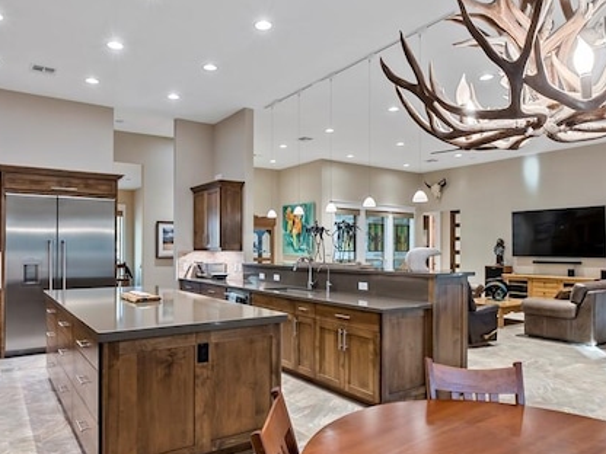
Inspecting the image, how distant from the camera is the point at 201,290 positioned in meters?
6.45

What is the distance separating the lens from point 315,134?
28.1 feet

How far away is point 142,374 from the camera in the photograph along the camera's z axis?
2.41 m

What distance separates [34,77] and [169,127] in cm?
249

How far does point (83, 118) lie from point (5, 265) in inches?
93.6

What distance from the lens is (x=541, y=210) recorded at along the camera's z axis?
33.9 ft

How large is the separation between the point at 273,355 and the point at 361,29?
3223 millimetres

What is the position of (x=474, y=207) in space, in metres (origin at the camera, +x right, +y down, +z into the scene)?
(4.20, -0.46, 11.66)

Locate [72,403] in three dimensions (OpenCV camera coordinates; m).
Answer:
(-1.64, 1.25, 3.01)

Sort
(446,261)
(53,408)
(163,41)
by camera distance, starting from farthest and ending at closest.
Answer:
(446,261), (163,41), (53,408)

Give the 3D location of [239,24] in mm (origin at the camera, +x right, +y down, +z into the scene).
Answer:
(-610, -1901, 4300)

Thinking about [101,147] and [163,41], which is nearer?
[163,41]

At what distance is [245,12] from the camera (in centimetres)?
409

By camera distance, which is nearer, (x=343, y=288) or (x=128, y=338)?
(x=128, y=338)

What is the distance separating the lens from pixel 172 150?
814cm

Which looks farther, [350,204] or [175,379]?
[350,204]

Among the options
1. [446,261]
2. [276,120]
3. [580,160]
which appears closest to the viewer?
[276,120]

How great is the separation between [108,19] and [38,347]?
13.0 ft

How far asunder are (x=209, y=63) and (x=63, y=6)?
1644 mm

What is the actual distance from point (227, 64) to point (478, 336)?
476cm

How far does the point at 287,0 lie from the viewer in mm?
3914

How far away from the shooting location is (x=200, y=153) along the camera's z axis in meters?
7.45

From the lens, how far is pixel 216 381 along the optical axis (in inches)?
106
